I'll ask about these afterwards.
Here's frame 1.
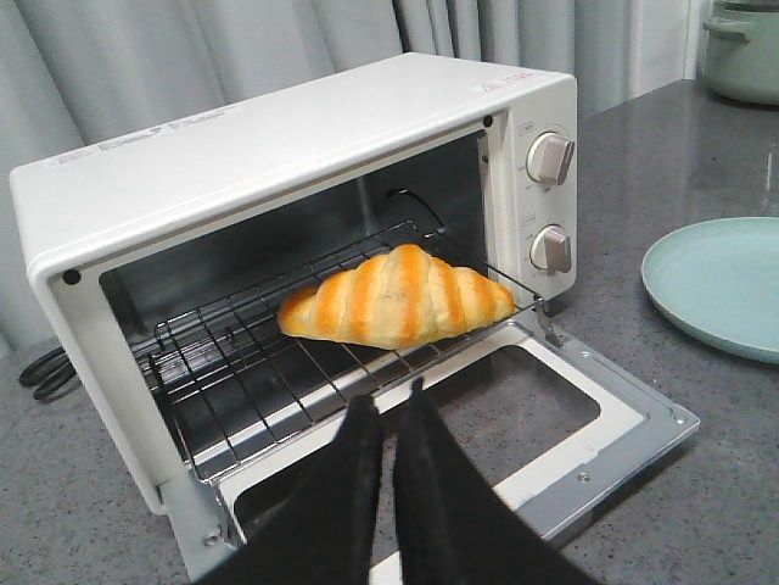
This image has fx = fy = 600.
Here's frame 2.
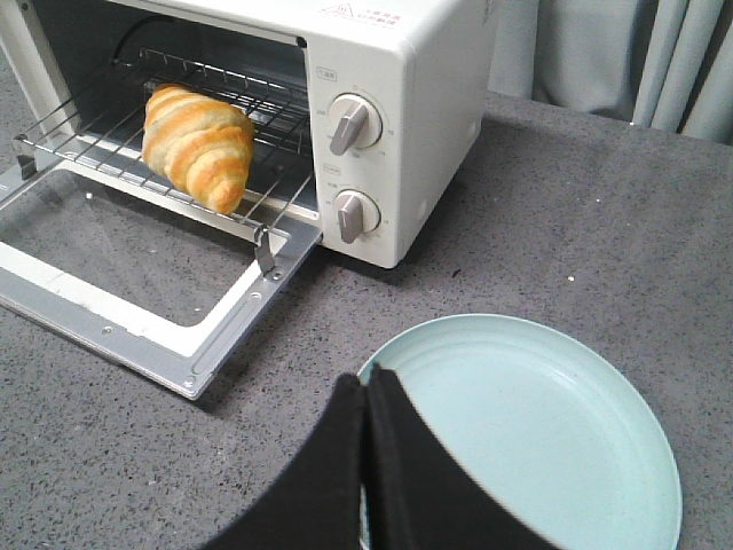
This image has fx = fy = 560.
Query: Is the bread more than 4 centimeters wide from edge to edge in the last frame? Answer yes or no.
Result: Yes
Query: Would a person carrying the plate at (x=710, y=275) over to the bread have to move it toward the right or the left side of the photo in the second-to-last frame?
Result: Left
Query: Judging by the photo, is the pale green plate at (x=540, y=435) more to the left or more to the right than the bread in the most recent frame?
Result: Right
